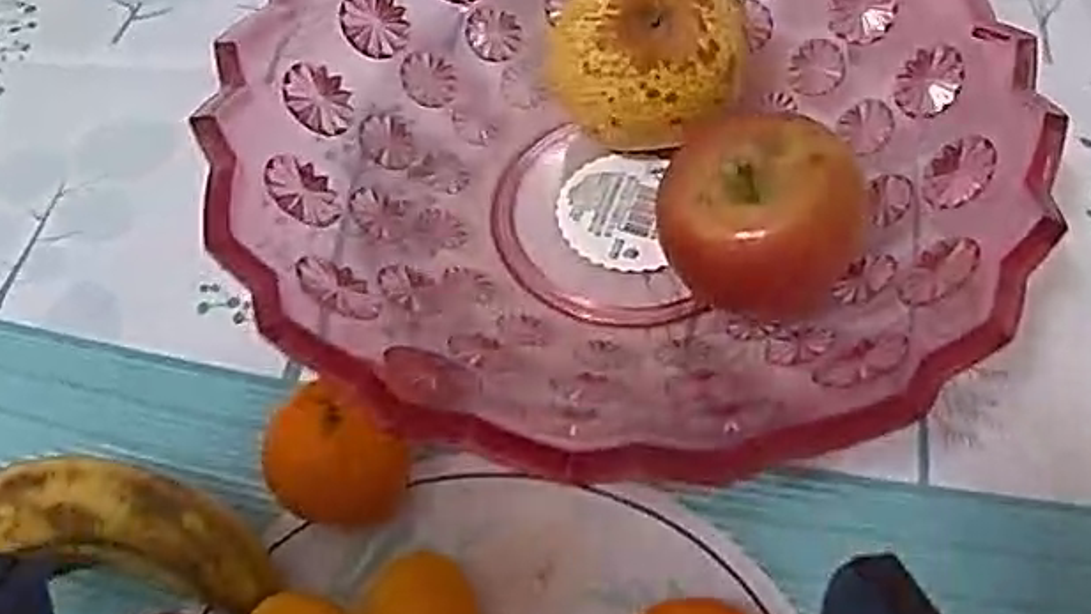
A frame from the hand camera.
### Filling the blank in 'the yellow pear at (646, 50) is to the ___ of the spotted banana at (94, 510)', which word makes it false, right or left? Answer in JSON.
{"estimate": "left"}

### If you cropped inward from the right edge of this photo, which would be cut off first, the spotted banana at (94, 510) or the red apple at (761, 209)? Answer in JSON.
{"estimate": "the red apple"}

